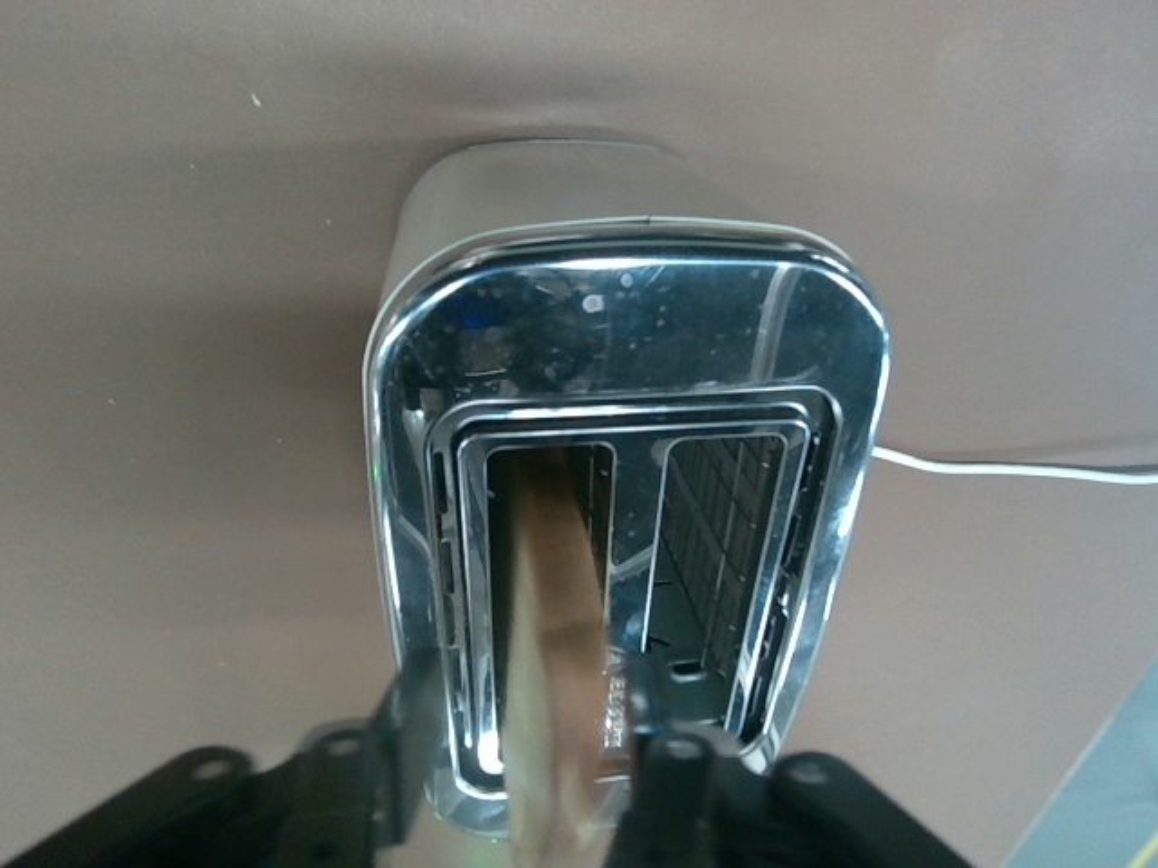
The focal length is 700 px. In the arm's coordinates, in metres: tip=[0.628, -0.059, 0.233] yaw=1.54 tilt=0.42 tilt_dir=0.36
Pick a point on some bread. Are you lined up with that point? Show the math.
Bread: pixel (543, 613)
Where the gripper would land: (537, 691)
Error right in the image ≈ 0.001 m
Error up in the image ≈ 0.026 m
Image right, in the arm's axes = (cos(yaw), sin(yaw)) = (cos(1.54), sin(1.54)) = (0.031, 1.000)
Image up, in the arm's axes = (-sin(yaw), cos(yaw)) = (-1.000, 0.031)
Move = error right × image right + error up × image up = 0.001 × (0.031, 1.000) + 0.026 × (-1.000, 0.031) = (-0.026, 0.002) m
Goal = tip + move = (0.628, -0.059) + (-0.026, 0.002) = (0.602, -0.057) m
Length of the move = √((-0.026)² + 0.002²) = 0.026 m
Lined up (within 0.02 m)? 0.026 ≥ 0.02, so no
